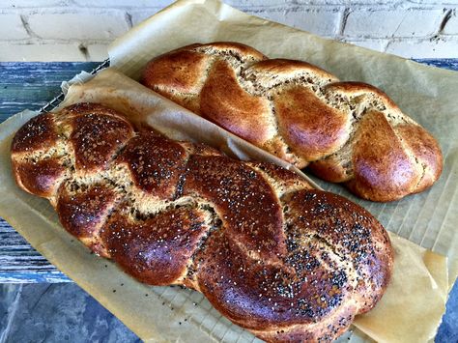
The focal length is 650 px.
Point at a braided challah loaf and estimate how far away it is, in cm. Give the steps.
Location: (303, 118)
Endpoints: (153, 60), (440, 173)
Size in pixels = √((440 - 153)² + (173 - 60)²) = 308 px
True size ≈ 31.0 cm
Depth = focal length · true size / size in pixels = 650 · 31.0 / 308 = 65.4 cm
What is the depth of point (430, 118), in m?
0.703
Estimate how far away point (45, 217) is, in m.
0.636
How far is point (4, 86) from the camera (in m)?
0.779
